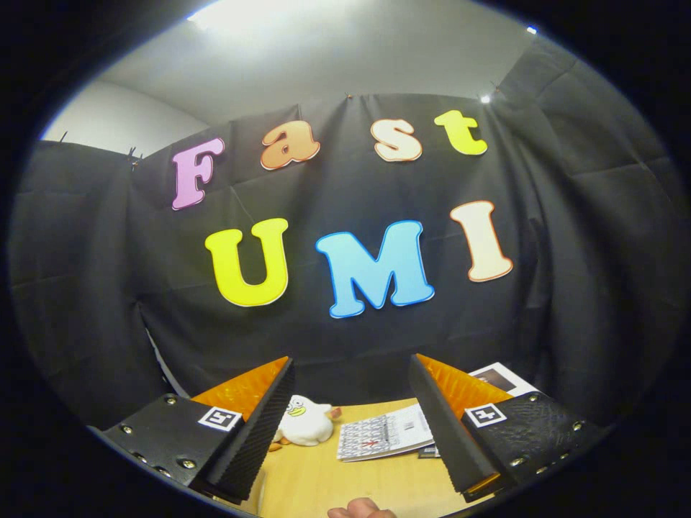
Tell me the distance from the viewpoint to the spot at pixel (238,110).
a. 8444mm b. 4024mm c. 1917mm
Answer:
c.
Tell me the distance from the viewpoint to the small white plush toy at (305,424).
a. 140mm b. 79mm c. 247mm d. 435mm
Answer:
d.
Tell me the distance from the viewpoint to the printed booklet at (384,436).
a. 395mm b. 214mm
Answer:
a.
